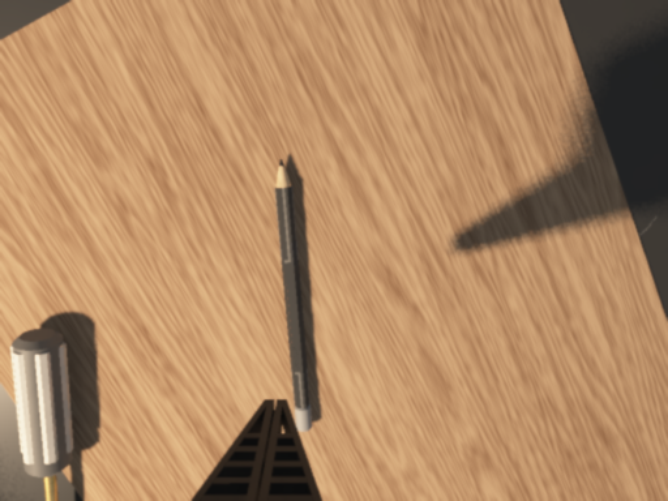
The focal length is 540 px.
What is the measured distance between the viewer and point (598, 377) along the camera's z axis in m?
0.261

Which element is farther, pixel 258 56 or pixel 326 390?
pixel 326 390

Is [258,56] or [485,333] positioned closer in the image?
[258,56]

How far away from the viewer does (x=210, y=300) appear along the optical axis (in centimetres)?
25.3

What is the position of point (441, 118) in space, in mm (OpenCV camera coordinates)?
(46, -57, 230)

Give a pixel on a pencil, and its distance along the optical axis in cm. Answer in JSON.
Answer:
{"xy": [292, 298], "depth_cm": 24.4}

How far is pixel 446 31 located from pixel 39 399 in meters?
0.242

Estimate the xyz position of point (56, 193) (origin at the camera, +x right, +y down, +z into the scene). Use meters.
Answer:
(-0.125, -0.026, 0.241)

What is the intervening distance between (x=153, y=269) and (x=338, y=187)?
9.5 cm

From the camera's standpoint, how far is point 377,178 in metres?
0.237

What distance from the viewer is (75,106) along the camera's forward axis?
231 mm

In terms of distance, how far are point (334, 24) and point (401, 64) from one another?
0.105 ft

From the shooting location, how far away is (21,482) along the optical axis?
0.928 feet

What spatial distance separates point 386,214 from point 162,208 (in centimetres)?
10.1

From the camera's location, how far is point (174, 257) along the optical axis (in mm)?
248

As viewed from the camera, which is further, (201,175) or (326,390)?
(326,390)

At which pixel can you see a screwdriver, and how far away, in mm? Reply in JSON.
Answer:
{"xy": [43, 405], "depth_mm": 245}

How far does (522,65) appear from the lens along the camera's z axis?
8.81 inches

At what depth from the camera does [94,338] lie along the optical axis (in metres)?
0.259
